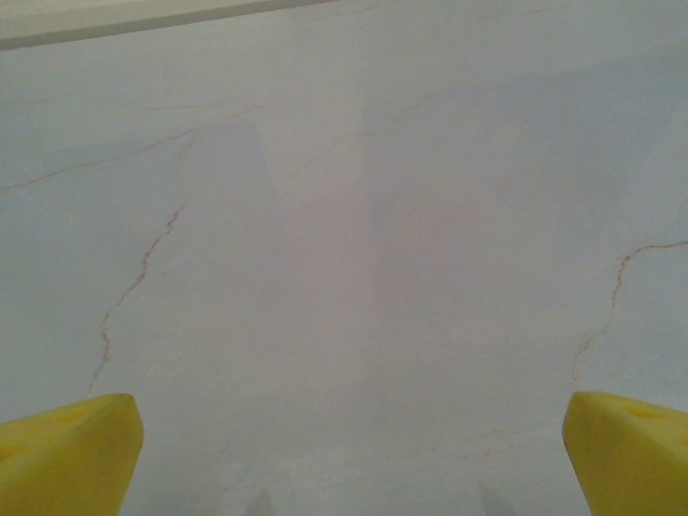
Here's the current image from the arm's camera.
At what distance from the camera does the surface at (415, 134) appear?
roughly 237 millimeters
At what distance from the camera does the surface at (25, 272) appear?
roughly 199 millimeters
At what distance from the camera does the surface at (42, 496) appear?
roughly 67 millimeters
At what distance from the camera does the surface at (81, 472) appear?
roughly 76 millimeters
